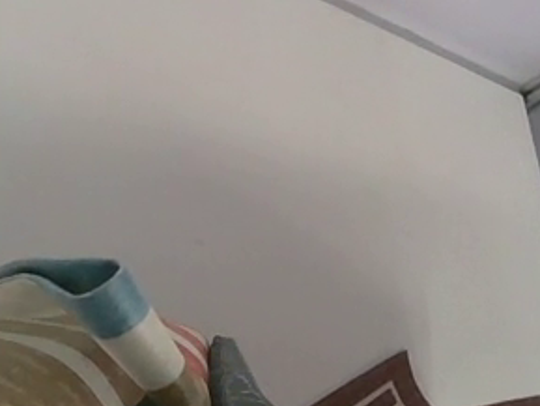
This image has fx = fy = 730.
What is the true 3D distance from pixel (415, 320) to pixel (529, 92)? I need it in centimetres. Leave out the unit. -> 49.3
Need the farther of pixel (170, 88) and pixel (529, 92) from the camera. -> pixel (529, 92)
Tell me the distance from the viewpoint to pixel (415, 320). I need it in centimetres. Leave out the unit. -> 69.3
